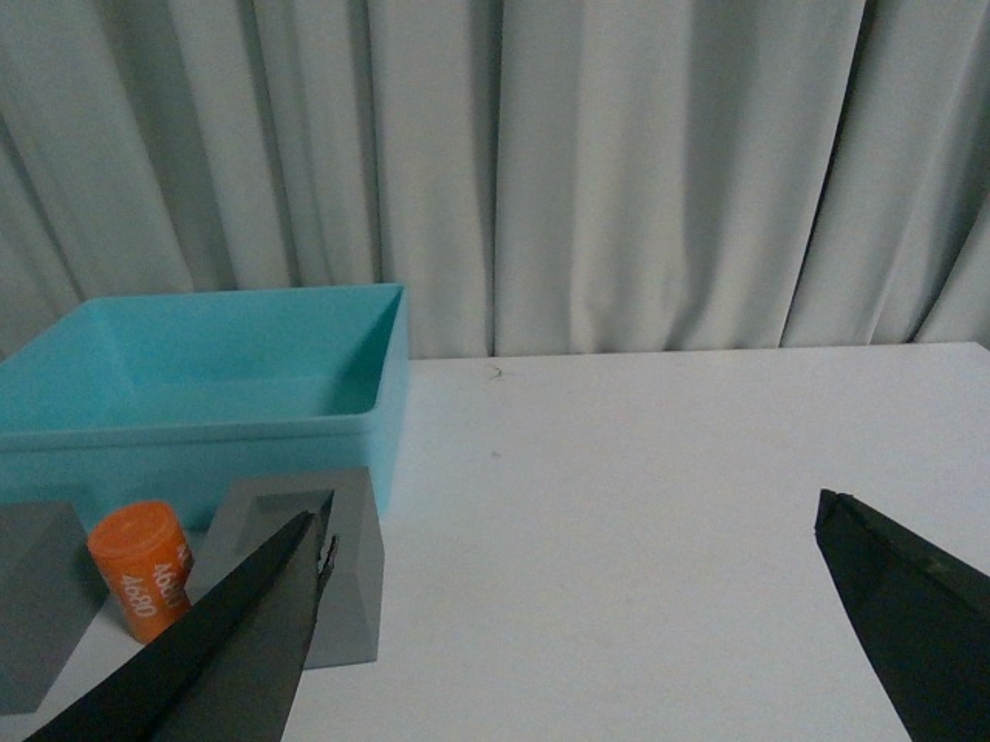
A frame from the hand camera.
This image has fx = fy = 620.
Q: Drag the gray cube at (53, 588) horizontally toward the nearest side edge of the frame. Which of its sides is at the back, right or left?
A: Right.
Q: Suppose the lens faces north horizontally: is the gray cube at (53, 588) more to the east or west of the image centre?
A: West.
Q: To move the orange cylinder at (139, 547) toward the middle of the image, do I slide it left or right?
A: Right.
